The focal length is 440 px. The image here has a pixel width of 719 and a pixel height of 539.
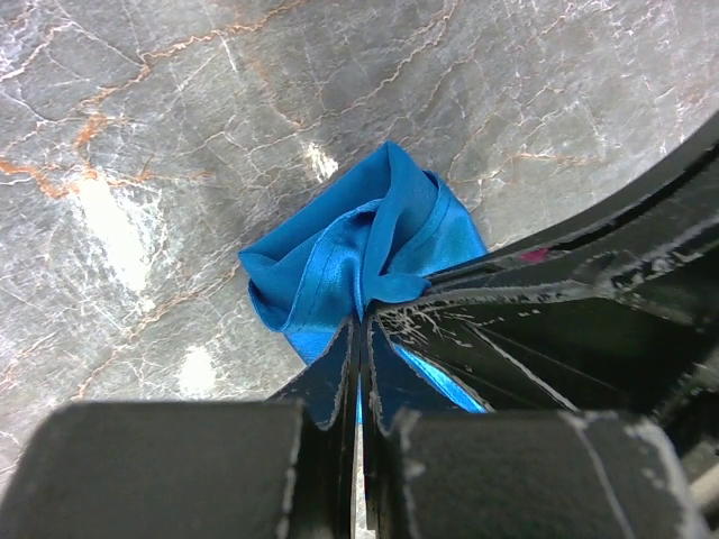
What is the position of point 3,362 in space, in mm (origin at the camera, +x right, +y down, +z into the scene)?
(-122, 31, 147)

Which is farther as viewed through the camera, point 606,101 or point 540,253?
point 606,101

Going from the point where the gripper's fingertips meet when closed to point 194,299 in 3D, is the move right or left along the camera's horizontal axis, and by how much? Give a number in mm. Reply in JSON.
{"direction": "left", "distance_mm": 61}

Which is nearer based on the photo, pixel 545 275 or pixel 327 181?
pixel 545 275

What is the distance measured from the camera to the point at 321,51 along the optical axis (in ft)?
0.487

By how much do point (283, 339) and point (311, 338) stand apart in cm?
3.3

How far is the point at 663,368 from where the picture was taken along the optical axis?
84 mm

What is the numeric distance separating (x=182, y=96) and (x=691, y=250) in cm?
14.1

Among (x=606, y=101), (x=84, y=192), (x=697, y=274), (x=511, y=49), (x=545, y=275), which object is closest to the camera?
(x=697, y=274)

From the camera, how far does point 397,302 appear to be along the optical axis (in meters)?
0.134

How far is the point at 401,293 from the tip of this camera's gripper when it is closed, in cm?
2.3

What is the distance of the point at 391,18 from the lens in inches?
5.98

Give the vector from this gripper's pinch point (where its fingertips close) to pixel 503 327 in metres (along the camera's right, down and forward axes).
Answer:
(0.037, -0.004, -0.035)

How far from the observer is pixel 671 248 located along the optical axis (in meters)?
0.071

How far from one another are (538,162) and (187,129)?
0.462 feet

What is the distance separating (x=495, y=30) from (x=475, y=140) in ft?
0.133

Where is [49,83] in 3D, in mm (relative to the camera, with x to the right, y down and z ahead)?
(-93, -55, 128)

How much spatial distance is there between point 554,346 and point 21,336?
0.545ft

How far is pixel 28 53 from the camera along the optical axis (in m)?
0.124

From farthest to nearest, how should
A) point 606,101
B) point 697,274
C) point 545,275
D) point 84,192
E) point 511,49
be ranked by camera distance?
1. point 606,101
2. point 511,49
3. point 84,192
4. point 545,275
5. point 697,274

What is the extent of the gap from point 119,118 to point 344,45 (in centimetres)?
7.7

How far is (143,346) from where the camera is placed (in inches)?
6.32

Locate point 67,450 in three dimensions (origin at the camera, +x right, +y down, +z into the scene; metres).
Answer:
(-0.022, 0.013, 0.031)

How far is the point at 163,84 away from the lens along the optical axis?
0.449 feet

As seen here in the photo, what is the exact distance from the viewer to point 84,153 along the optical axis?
13.6 centimetres

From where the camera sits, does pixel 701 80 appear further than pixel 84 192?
Yes

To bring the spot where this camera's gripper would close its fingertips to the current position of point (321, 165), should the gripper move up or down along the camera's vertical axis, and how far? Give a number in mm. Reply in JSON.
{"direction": "up", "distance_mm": 57}
